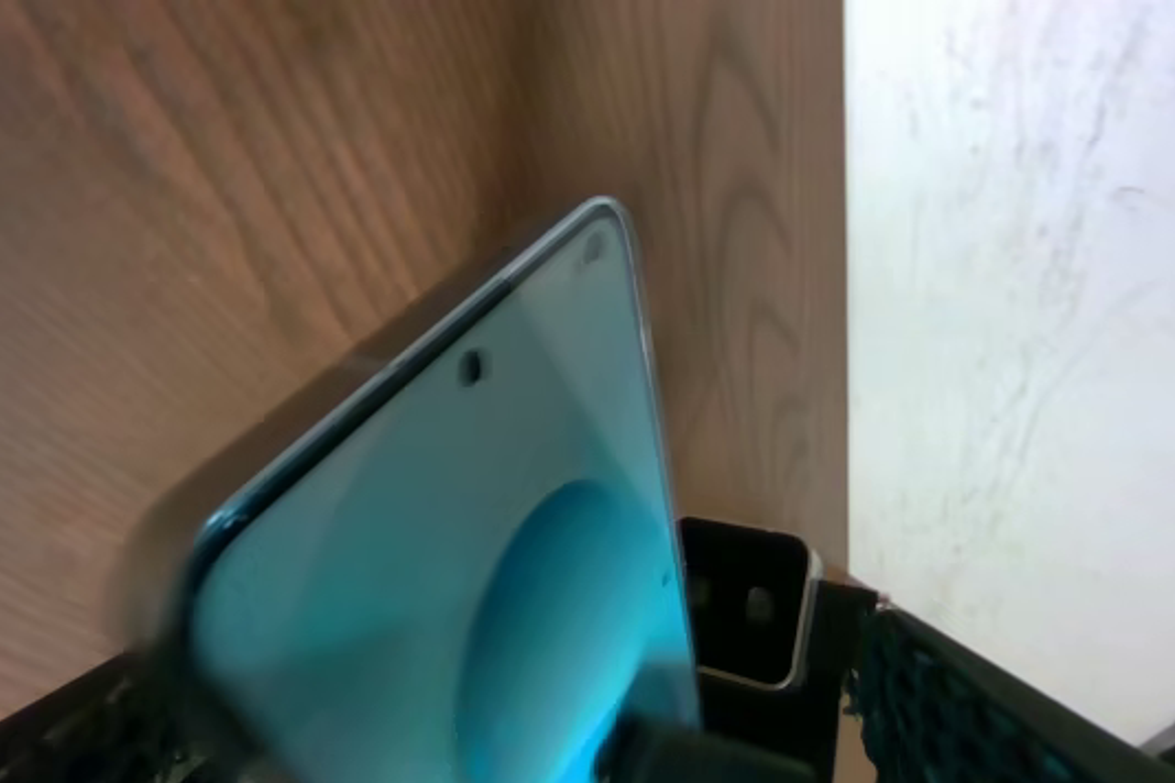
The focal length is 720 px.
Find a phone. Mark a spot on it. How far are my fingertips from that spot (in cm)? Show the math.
Where the fingertips would meet: at (543, 649), depth ≈ 9.5 cm
Phone: at (753, 568), depth ≈ 19.5 cm
Ahead = object depth − fingertip depth = 19.5 − 9.5 = 10.0 cm
Right of the fingertips ≈ 5.6 cm
Down from the fingertips ≈ 1.3 cm
Straight-line distance = √(ahead² + right² + down²) = √(10.0² + 5.6² + 1.3²) = 11.5 cm
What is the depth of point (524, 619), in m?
0.082
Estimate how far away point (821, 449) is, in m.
0.717
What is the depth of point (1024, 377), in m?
0.505
